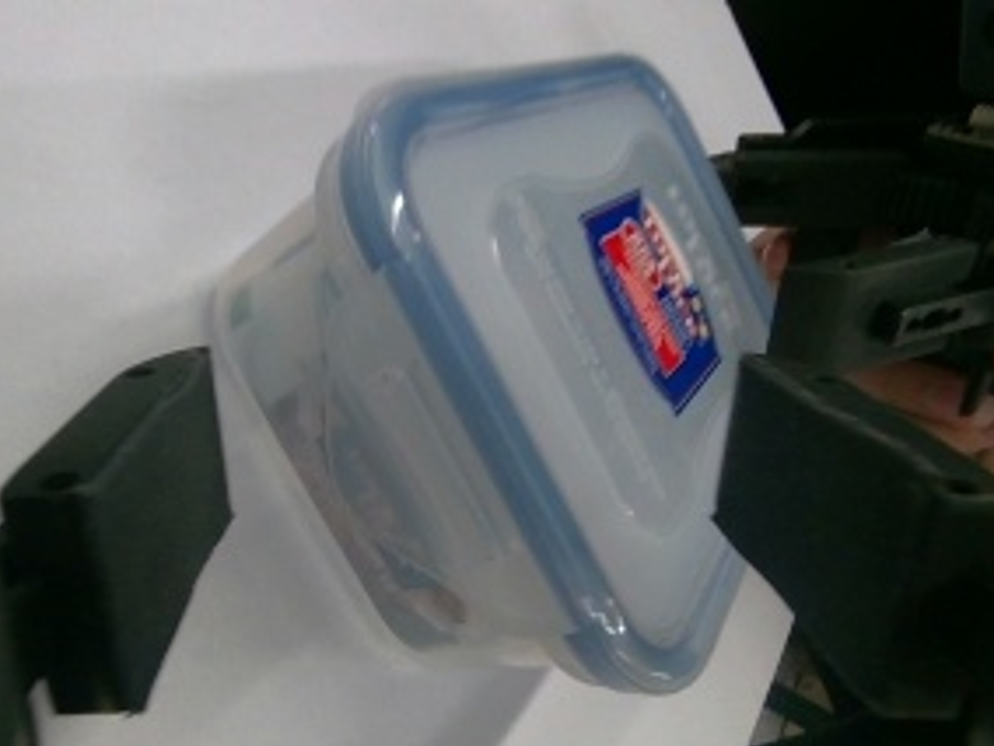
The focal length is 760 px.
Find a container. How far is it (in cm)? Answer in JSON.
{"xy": [491, 316], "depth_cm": 10.0}
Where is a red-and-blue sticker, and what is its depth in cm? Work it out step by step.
Pixel: (642, 267)
Edges: (610, 205), (700, 383)
Span in pixels = √((700 - 610)² + (383 - 205)²) = 199 px
Actual span ≈ 3.6 cm
Distance = focal length × actual span / span in pixels = 760 × 3.6 / 199 = 13.7 cm
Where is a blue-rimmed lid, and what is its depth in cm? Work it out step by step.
Pixel: (540, 215)
Edges: (470, 79), (728, 599)
Span in pixels = √((728 - 470)² + (599 - 79)²) = 580 px
Actual span ≈ 9.1 cm
Distance = focal length × actual span / span in pixels = 760 × 9.1 / 580 = 11.9 cm
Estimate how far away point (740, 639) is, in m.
0.236
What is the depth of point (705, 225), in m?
0.164
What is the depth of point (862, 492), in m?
0.080
